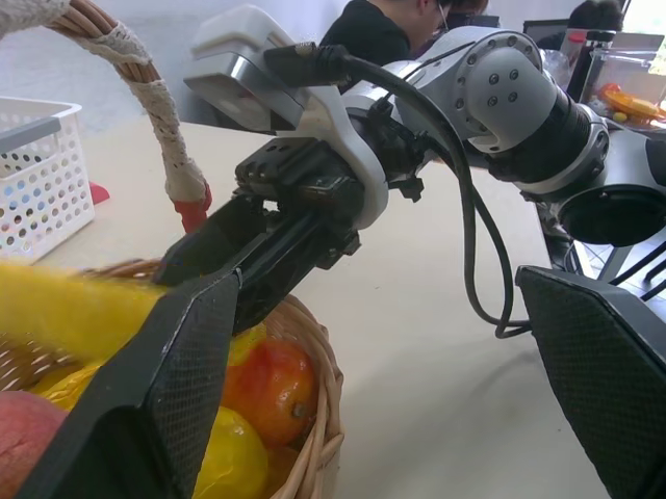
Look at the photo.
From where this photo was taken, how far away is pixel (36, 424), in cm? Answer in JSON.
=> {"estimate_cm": 17.5}
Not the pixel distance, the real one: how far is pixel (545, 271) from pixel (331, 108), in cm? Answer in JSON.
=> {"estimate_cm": 11.3}
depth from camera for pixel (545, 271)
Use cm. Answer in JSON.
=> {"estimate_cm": 9.1}
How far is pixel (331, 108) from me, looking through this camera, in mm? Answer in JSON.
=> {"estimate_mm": 171}
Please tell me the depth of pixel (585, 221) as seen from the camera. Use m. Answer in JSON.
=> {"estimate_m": 0.278}
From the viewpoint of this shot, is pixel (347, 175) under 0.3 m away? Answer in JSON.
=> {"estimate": true}
